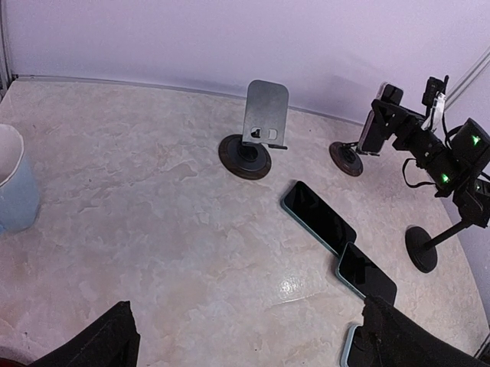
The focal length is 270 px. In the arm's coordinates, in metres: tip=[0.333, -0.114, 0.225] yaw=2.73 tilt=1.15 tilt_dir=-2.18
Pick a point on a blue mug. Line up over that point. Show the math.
Blue mug: at (19, 193)
Spot straight below the gripper: (171, 343)
Gap right in the image ≈ -0.179 m
Gap up in the image ≈ 0.098 m
Image right, in the arm's axes = (cos(yaw), sin(yaw)) = (cos(2.73), sin(2.73)) = (-0.916, 0.400)
Image up, in the arm's axes = (-sin(yaw), cos(yaw)) = (-0.400, -0.916)
Move = gap right · image right + gap up · image up = -0.179 · (-0.916, 0.400) + 0.098 · (-0.400, -0.916) = (0.125, -0.161) m
Goal = tip + move = (0.333, -0.114) + (0.125, -0.161) = (0.458, -0.275) m
Length of the move = √(0.125² + (-0.161)²) = 0.204 m
Already lined up (within 0.02 m)? 0.204 ≥ 0.02, so no
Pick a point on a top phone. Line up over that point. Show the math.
Top phone: at (302, 202)
Spot straight below the gripper: (171, 343)
Gap right in the image ≈ 0.185 m
Gap up in the image ≈ 0.223 m
Image right, in the arm's axes = (cos(yaw), sin(yaw)) = (cos(2.73), sin(2.73)) = (-0.916, 0.400)
Image up, in the arm's axes = (-sin(yaw), cos(yaw)) = (-0.400, -0.916)
Move = gap right · image right + gap up · image up = 0.185 · (-0.916, 0.400) + 0.223 · (-0.400, -0.916) = (-0.259, -0.130) m
Goal = tip + move = (0.333, -0.114) + (-0.259, -0.130) = (0.074, -0.244) m
Length of the move = √((-0.259)² + (-0.130)²) = 0.290 m
Already lined up (within 0.02 m)? 0.290 ≥ 0.02, so no
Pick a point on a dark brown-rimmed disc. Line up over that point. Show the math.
Dark brown-rimmed disc: at (249, 162)
Spot straight below the gripper: (171, 343)
Gap right in the image ≈ 0.091 m
Gap up in the image ≈ 0.278 m
Image right, in the arm's axes = (cos(yaw), sin(yaw)) = (cos(2.73), sin(2.73)) = (-0.916, 0.400)
Image up, in the arm's axes = (-sin(yaw), cos(yaw)) = (-0.400, -0.916)
Move = gap right · image right + gap up · image up = 0.091 · (-0.916, 0.400) + 0.278 · (-0.400, -0.916) = (-0.195, -0.218) m
Goal = tip + move = (0.333, -0.114) + (-0.195, -0.218) = (0.138, -0.332) m
Length of the move = √((-0.195)² + (-0.218)²) = 0.292 m
Already lined up (within 0.02 m)? 0.292 ≥ 0.02, so no
